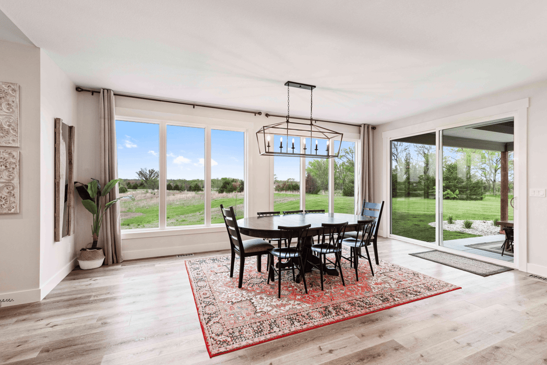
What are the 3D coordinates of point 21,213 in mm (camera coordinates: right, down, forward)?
(-2577, 317, 2664)

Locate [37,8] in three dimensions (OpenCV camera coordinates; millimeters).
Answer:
(-1881, -1390, 2078)

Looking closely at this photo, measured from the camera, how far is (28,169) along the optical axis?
271 centimetres

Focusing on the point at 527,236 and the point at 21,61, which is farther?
the point at 527,236

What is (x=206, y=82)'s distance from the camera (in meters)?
3.59

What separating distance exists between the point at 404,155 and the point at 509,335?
13.3 feet

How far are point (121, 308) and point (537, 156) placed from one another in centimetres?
538

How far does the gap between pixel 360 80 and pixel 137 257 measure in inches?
168

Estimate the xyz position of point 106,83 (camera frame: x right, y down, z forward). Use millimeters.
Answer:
(-2355, -1393, 3674)

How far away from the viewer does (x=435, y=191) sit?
4914mm

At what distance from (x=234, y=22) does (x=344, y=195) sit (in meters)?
4.62

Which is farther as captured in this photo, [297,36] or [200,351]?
[297,36]

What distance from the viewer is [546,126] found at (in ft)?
11.2

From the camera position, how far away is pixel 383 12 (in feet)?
6.83

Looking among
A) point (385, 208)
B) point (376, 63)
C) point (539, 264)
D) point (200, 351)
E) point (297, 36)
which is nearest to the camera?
point (200, 351)

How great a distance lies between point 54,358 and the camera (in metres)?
1.83

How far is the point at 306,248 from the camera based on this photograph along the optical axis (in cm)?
317

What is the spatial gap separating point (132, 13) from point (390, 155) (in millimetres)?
5408

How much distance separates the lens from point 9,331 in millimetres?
2160

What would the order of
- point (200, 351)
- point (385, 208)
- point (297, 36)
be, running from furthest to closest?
point (385, 208), point (297, 36), point (200, 351)

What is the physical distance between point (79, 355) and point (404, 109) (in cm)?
551

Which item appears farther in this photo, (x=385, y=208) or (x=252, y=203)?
(x=385, y=208)

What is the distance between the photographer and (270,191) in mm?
5160
